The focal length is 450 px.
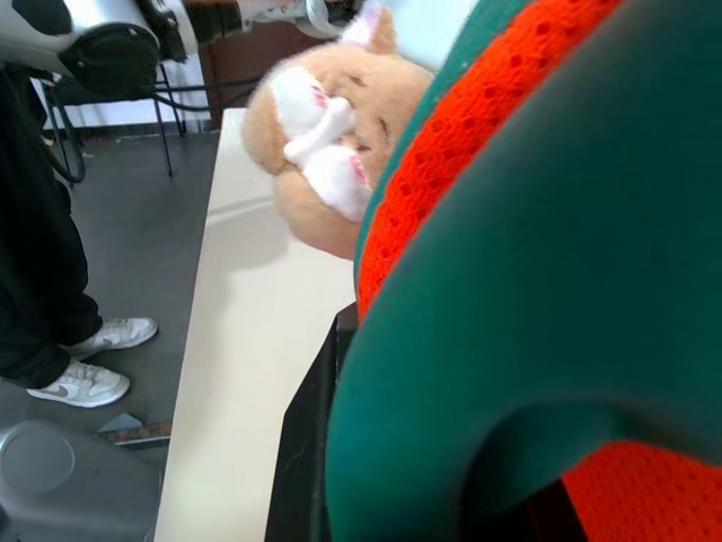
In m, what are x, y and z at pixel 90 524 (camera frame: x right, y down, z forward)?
(-0.209, 0.201, 0.347)

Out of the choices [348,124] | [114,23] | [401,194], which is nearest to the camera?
[401,194]

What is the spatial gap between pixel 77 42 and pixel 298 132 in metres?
0.260

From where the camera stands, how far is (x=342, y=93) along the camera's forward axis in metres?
0.131

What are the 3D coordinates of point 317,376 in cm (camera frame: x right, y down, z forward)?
(-0.6, 1.8, 7.4)

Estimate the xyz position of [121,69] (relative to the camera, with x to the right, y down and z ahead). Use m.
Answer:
(-0.168, -0.145, 0.316)

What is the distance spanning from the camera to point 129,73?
1.047 feet

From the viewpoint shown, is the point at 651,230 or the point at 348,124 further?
the point at 348,124

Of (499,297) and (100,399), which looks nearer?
(499,297)

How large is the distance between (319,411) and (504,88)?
0.049m

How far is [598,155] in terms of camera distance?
4.1cm

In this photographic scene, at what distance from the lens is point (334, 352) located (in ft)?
0.255

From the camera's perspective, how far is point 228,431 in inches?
10.26

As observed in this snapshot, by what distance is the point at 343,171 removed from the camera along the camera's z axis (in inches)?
5.06

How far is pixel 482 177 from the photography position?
0.144 ft

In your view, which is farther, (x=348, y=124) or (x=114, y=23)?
(x=114, y=23)

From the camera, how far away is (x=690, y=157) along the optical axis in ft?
0.135

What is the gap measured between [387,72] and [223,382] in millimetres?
225

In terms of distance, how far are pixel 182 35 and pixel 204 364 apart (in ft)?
0.851

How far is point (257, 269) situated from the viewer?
1.248 feet

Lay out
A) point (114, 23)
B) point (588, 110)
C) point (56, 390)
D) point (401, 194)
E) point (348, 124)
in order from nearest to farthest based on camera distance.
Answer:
1. point (588, 110)
2. point (401, 194)
3. point (348, 124)
4. point (114, 23)
5. point (56, 390)

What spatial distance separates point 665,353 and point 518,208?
0.025m

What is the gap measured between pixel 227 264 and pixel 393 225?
0.343 meters
